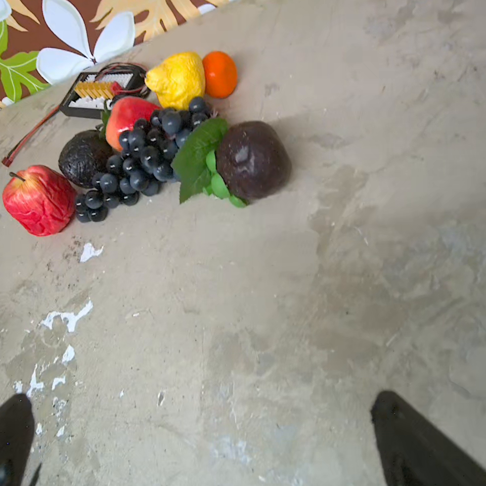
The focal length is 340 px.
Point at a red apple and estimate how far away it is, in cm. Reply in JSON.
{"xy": [37, 193], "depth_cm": 35.7}
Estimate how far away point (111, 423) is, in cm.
26.7
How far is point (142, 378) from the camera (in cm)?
27.2
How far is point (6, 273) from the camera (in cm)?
42.2
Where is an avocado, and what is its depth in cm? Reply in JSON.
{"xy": [84, 156], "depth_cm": 36.3}
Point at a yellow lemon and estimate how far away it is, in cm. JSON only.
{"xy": [175, 78], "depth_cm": 32.2}
